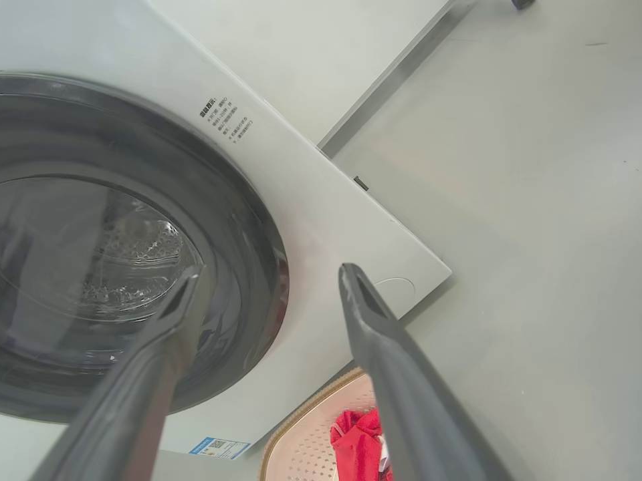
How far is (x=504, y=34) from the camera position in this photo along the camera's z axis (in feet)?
2.647

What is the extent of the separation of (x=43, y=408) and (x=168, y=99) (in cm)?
45.5

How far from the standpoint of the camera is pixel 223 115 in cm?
32.3

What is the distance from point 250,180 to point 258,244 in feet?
0.235

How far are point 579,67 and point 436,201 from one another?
31.7 cm

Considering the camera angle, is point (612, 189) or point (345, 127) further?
point (345, 127)

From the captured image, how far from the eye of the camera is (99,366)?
42.8cm

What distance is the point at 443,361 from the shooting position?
50.7 centimetres

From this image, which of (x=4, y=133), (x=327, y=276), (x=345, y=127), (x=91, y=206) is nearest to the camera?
(x=4, y=133)

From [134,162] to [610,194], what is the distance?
1.927ft

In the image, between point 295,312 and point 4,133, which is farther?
point 295,312

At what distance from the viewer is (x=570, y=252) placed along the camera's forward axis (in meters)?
0.470

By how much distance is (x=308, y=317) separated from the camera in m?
0.484

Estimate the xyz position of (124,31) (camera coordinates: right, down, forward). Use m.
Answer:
(-0.163, -0.174, 0.267)

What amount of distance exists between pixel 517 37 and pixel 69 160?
0.886 m

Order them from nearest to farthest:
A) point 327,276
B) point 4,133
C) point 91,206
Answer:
point 4,133
point 91,206
point 327,276

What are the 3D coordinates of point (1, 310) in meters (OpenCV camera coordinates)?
(-0.394, 0.085, 0.356)

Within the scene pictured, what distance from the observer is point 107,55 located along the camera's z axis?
269 mm

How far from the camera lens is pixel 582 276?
44.5 cm

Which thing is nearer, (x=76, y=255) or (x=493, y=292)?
(x=76, y=255)

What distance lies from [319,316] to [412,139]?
0.552 m

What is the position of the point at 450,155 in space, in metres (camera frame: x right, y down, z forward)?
(0.266, -0.174, 0.728)

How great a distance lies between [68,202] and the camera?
0.325 metres
